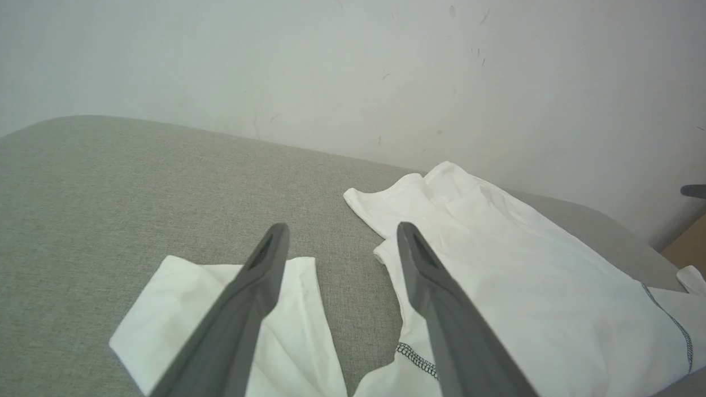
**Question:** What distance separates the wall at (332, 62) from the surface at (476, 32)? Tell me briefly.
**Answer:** I'd say 27.1 cm.

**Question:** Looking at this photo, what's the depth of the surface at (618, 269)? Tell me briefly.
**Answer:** Close to 33.8 cm.

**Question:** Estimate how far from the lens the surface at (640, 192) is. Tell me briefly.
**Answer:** About 77.6 cm.

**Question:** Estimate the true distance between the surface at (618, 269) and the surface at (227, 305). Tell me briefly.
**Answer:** It's about 45.6 cm.

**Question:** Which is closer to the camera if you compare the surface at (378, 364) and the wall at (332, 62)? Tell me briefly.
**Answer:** The surface at (378, 364) is the nearer one.

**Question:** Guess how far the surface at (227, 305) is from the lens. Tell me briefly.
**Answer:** It's roughly 6.7 cm from the lens.

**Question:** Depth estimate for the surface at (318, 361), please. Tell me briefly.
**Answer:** Estimated at 17.9 cm.

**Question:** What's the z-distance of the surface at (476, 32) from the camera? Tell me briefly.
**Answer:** That's 49.5 cm.

